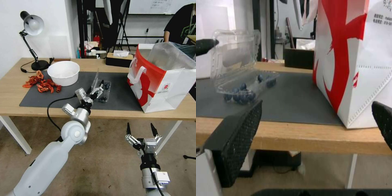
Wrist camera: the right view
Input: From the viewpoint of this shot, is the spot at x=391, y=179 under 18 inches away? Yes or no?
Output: No
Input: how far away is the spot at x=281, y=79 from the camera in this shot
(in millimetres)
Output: About 549 millimetres
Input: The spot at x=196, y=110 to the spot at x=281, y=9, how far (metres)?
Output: About 2.660 metres
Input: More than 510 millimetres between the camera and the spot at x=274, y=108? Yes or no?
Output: No
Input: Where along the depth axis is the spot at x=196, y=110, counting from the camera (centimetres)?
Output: About 32.4 centimetres
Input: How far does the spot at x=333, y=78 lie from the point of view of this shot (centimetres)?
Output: About 30.0 centimetres
